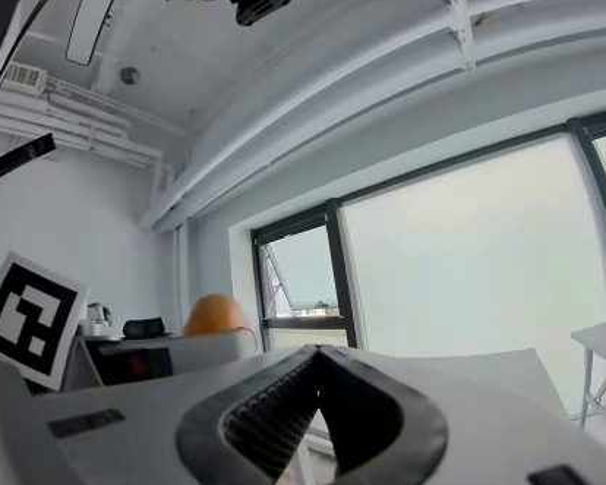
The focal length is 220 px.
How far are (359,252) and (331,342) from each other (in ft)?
2.311

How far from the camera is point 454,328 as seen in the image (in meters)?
1.093

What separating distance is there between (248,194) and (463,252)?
1.566m

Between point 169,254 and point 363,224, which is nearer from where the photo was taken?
point 363,224

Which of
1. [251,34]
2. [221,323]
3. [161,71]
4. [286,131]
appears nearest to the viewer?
[221,323]

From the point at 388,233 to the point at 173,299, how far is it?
2213 millimetres

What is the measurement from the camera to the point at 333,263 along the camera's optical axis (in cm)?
150.6

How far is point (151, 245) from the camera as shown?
218.0cm

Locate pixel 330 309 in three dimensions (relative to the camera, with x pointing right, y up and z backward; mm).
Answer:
(225, -572, -1824)

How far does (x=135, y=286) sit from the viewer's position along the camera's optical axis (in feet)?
6.470

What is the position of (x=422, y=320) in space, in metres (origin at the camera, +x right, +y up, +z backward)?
(0.723, -0.482, -1.211)

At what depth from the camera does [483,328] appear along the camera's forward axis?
3.251 feet

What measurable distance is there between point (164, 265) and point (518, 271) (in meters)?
3.010

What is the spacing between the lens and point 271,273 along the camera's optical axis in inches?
81.83

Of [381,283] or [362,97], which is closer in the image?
[362,97]

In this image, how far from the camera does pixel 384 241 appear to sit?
1.387 meters

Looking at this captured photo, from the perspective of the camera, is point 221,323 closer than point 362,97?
Yes

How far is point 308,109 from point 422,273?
112.6cm

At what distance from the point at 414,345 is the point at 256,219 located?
1.447m

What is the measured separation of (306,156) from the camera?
4.496 ft

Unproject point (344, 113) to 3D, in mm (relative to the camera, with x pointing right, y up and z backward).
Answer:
(196, 620, -955)

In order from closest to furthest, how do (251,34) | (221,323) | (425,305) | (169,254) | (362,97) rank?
(221,323)
(362,97)
(425,305)
(251,34)
(169,254)

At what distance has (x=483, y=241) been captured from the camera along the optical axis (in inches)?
40.32
